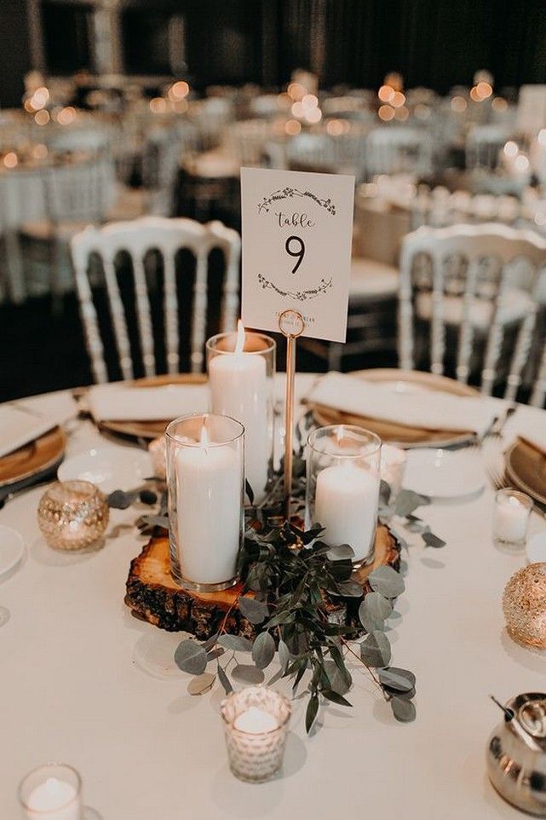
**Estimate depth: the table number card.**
Along the camera's viewing axis, the table number card is 124 centimeters out.

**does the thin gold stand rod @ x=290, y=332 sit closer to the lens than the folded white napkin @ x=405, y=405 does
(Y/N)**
Y

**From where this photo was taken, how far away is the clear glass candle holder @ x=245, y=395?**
In camera coordinates, the clear glass candle holder @ x=245, y=395 has a depth of 136 centimeters.

